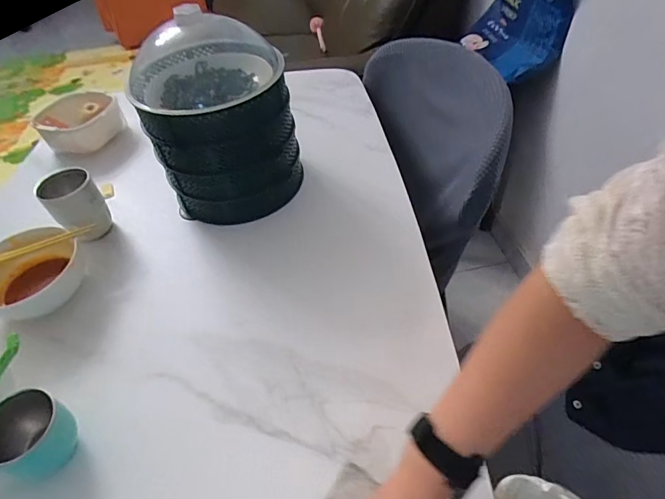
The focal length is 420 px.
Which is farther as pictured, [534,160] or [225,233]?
[534,160]

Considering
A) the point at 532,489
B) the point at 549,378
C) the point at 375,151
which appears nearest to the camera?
the point at 549,378

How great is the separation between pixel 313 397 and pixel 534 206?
1241 mm

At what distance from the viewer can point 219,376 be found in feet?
1.742

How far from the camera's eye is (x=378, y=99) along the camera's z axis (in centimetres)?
101.1

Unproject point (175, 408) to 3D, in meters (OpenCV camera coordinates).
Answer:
(-0.190, 0.193, 0.512)

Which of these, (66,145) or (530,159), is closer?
(66,145)

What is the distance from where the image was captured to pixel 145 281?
64.2 centimetres

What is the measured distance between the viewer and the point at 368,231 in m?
0.696

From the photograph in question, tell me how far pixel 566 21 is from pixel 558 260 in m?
1.030

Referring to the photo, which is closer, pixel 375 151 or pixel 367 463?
pixel 367 463

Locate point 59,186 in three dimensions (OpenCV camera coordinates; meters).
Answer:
(-0.421, -0.098, 0.654)

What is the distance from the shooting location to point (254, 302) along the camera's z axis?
1.993ft

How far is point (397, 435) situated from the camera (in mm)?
469

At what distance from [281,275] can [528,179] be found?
110.0 cm

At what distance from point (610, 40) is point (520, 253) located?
2.275ft

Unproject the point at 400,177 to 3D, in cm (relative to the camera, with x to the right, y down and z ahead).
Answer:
(12.5, -13.2, 77.5)

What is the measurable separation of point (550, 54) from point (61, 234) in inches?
46.67

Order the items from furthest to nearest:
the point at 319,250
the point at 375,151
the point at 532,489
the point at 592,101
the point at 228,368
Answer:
the point at 592,101 > the point at 375,151 > the point at 319,250 > the point at 228,368 > the point at 532,489

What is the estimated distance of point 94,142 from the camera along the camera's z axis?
842mm

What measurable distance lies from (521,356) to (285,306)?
13.32 inches

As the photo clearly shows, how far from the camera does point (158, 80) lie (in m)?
0.637

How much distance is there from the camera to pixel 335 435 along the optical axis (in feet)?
1.556
